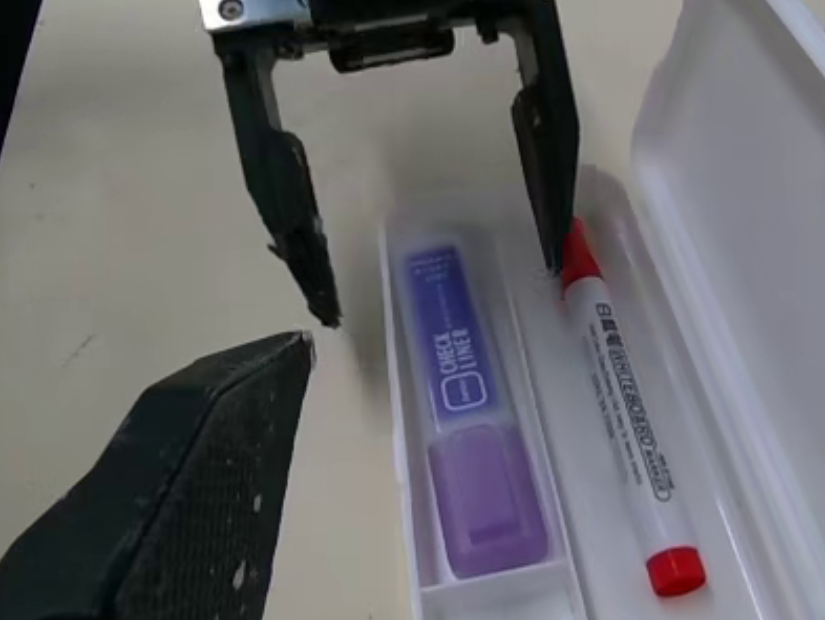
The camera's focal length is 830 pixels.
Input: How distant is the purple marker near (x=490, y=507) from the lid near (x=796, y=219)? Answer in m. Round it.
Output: 0.11 m
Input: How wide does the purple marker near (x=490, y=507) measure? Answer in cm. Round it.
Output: 2 cm
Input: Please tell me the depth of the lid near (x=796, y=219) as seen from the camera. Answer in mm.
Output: 200 mm
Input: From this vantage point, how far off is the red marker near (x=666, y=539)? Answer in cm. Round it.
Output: 21 cm
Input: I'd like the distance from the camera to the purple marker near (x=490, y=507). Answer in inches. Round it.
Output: 9 in
